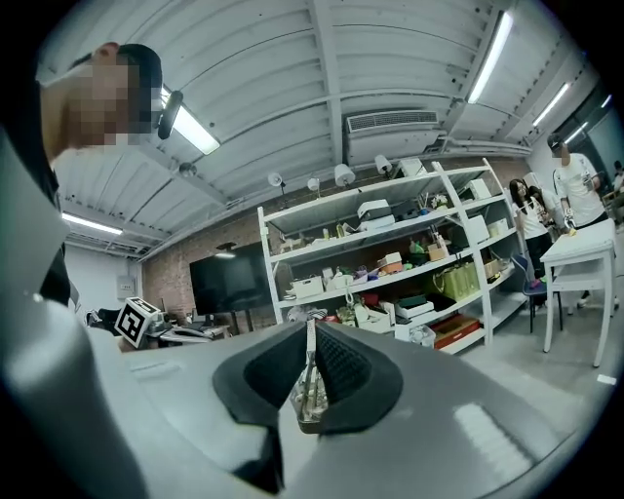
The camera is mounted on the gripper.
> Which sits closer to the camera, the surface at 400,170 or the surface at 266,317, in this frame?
the surface at 400,170
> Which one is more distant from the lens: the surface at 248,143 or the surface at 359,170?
the surface at 359,170
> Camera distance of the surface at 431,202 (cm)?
169 centimetres
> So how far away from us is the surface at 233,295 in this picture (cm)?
149 centimetres
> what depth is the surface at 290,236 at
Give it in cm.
196 centimetres
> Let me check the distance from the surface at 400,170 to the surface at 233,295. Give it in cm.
233 centimetres
